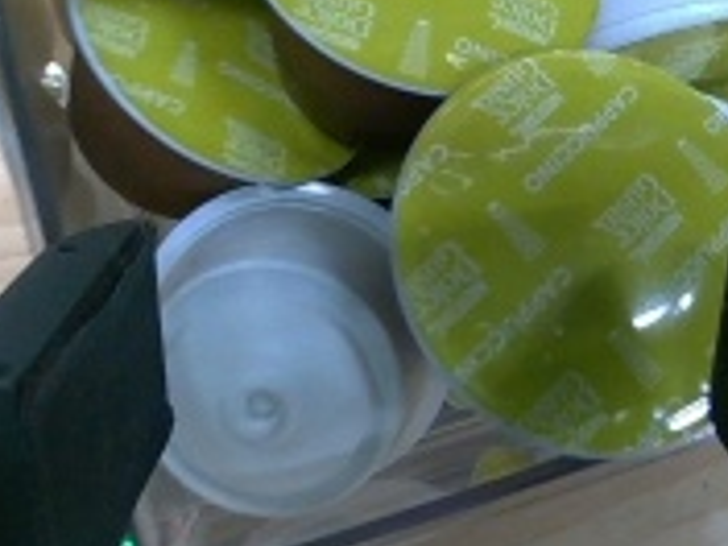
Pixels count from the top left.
Q: Where in the image can you see a green-lidded pod? If it isn't there, say "NOT_FOUND".
A: 585,254
